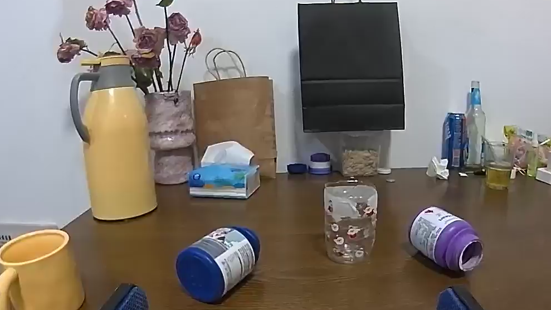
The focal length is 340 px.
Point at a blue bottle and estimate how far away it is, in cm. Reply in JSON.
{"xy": [218, 262], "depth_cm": 32.8}
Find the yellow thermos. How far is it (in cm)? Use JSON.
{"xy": [118, 143], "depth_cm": 56.3}
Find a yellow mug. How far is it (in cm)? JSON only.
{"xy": [40, 277], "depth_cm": 26.9}
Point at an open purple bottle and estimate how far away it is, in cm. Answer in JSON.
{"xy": [447, 238], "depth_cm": 36.7}
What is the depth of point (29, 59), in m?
0.82
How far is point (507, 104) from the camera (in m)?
0.93
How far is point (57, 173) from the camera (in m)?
0.93
